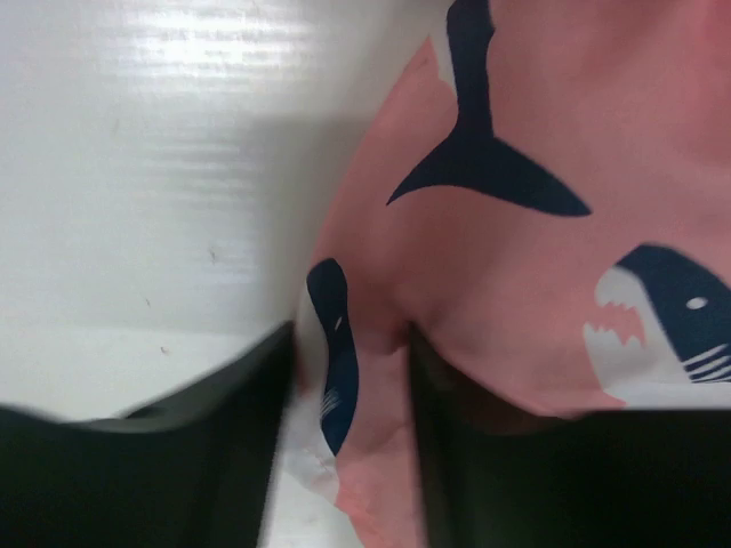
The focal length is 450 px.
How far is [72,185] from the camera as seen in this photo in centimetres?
12.4

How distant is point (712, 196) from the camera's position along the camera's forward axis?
0.13m

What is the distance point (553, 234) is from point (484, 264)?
0.02 meters

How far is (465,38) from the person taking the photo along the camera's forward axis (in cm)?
11.0

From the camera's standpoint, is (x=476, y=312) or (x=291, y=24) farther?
(x=476, y=312)

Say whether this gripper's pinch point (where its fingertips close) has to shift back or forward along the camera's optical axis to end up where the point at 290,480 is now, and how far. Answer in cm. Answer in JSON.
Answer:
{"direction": "forward", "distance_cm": 4.1}

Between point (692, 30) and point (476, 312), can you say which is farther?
point (476, 312)

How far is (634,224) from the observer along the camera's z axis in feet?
0.44

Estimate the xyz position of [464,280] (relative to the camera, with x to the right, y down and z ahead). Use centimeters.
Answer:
(3.1, 0.1, 14.2)

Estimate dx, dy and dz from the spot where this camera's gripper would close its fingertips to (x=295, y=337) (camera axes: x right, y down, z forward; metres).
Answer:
(-0.018, 0.003, 0.002)

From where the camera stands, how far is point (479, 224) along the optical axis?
13.5 centimetres

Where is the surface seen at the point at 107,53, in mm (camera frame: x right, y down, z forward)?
(-63, -55, 108)

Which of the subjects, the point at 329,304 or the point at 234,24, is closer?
the point at 234,24

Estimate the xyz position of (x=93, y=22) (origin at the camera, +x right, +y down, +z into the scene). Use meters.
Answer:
(-0.065, -0.061, 0.105)

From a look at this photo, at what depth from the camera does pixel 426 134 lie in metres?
0.12

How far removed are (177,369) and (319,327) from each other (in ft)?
0.18

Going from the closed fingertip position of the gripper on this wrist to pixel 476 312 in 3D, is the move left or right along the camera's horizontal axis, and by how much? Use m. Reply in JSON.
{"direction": "right", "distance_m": 0.042}

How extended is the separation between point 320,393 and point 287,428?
0.02m

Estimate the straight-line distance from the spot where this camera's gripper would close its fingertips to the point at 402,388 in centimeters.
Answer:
3.1

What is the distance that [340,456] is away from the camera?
0.556 feet

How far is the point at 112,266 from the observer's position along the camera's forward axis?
13.7cm

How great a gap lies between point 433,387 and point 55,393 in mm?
147

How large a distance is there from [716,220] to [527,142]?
6.5 centimetres

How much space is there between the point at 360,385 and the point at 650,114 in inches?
4.66

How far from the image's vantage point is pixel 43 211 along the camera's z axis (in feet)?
0.42
